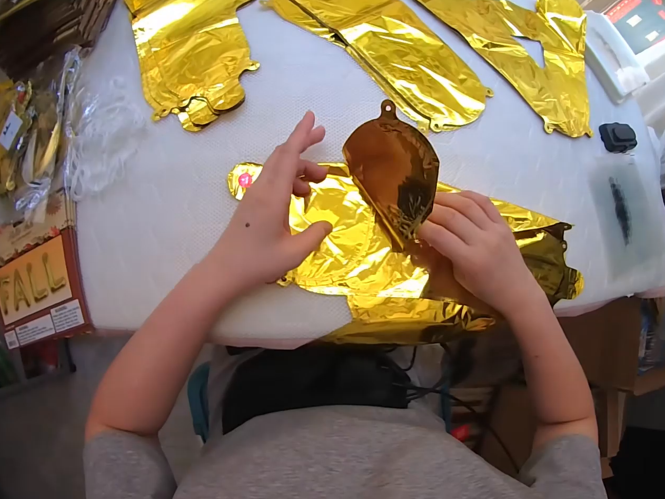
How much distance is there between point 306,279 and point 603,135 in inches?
21.02

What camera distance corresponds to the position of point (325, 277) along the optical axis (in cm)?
31.7

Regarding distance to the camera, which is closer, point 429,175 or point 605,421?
point 429,175

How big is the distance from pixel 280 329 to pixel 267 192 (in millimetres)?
139

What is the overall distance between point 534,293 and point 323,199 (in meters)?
0.242

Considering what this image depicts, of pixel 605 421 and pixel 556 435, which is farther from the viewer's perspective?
pixel 605 421

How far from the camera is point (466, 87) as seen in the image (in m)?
0.357

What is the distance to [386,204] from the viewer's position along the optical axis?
0.310 meters

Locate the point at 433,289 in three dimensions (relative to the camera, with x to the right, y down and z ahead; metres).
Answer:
(0.106, 0.043, 0.331)

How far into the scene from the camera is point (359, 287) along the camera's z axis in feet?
1.047

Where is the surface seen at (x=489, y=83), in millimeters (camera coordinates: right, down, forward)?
(209, -231, 367)

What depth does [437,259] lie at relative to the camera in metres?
0.333

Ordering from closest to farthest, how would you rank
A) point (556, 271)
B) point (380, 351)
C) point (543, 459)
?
point (543, 459), point (556, 271), point (380, 351)

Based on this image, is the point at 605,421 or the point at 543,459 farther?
the point at 605,421

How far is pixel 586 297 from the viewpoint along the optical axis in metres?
0.351

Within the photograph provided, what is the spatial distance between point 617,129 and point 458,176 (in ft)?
1.171

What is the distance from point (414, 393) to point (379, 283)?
23.4 cm

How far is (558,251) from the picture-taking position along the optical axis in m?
0.348

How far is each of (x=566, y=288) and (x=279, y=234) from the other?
36.6cm

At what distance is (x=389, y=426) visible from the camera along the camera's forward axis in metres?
0.272

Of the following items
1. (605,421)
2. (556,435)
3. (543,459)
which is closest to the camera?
(543,459)

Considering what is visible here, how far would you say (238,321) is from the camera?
1.035 ft

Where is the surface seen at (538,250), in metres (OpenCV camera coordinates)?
(0.258, 0.000, 0.348)
